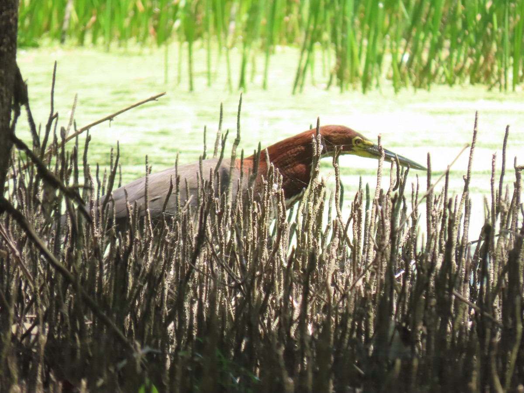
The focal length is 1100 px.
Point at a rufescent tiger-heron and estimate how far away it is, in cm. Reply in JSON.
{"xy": [279, 156], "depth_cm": 153.4}
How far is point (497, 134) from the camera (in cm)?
201.4
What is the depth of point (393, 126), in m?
2.101
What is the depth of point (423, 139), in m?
1.998
